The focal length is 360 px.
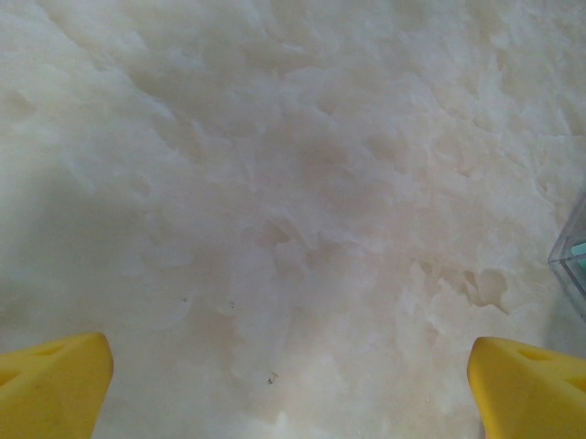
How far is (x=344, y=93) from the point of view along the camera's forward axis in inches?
8.38

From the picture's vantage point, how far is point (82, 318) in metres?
0.139

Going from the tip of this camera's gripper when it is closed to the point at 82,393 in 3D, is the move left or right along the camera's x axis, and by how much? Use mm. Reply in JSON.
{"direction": "left", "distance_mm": 48}

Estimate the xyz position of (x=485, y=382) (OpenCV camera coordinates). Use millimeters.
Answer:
(49, 39, 87)

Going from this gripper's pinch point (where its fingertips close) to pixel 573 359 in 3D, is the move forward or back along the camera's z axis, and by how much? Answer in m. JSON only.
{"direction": "back", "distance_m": 0.017}

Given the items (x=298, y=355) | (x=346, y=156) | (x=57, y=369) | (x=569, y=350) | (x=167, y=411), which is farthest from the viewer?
(x=569, y=350)

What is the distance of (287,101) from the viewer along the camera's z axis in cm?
19.5

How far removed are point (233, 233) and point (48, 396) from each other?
105 mm

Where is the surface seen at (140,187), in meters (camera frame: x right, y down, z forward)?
(-0.064, -0.015, 0.156)

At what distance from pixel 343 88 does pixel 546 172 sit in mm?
190

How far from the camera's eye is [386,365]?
0.625 feet

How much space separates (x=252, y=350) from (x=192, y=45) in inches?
5.95

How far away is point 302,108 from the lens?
0.199 metres

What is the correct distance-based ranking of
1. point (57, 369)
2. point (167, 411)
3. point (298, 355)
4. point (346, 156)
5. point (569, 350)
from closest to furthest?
1. point (57, 369)
2. point (167, 411)
3. point (298, 355)
4. point (346, 156)
5. point (569, 350)

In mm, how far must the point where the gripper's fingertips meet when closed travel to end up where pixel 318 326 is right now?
88

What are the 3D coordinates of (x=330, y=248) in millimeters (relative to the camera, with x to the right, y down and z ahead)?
(23, 14, 189)

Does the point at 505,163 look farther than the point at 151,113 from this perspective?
Yes

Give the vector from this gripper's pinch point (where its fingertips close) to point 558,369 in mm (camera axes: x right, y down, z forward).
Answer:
(54, -5, -22)

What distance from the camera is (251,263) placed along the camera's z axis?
0.559ft

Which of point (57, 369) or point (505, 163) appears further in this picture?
point (505, 163)

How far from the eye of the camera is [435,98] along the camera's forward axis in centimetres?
24.5

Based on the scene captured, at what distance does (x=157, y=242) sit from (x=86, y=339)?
73 mm

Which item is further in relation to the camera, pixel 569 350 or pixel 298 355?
pixel 569 350

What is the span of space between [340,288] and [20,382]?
5.67 inches

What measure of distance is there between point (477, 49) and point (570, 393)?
0.934 ft

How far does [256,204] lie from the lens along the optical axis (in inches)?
6.98

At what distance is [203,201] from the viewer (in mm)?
167
